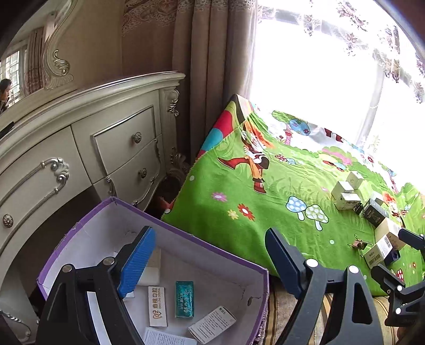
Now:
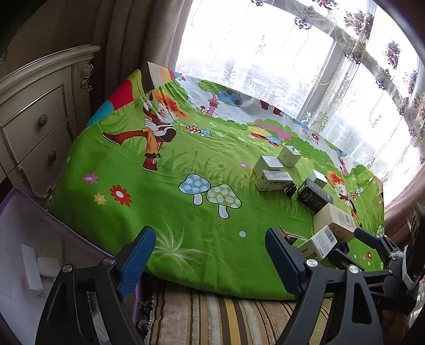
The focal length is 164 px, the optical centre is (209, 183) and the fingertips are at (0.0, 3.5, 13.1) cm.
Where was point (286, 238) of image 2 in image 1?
[359, 244]
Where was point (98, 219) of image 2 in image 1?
[233, 231]
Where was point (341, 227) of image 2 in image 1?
[395, 236]
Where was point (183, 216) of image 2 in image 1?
[294, 229]
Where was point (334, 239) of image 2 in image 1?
[390, 245]
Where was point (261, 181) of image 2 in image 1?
[340, 202]
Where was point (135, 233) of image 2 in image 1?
[263, 242]
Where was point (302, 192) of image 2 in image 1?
[367, 210]
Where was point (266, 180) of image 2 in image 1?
[344, 200]
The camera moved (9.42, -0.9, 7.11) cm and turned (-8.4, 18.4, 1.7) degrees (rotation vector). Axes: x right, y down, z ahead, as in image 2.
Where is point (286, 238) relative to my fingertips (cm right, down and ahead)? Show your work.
Match in image 1: (359, 244)
Lens distortion: too large to triangulate
Depth by eye ≈ 21.2 cm
Right of the camera ≈ 11.2 cm
Down from the camera ≈ 8.1 cm
From the fingertips = (right, down, depth) - fingertips = (11.2, 8.1, 21.2) - (0.0, 3.5, 13.1) = (11.2, 4.6, 8.1) cm
Would the fingertips close on that exact spot? no
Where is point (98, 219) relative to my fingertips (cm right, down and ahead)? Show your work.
Match in image 1: (233, 231)
Lens distortion: too large to triangulate
Depth by eye ≈ 16.2 cm
Right of the camera ≈ -13.4 cm
Down from the camera ≈ 4.4 cm
From the fingertips = (right, down, depth) - fingertips = (-13.4, 4.4, 16.2) - (0.0, 3.5, 13.1) = (-13.4, 0.9, 3.1) cm
Would the fingertips close on that exact spot? no
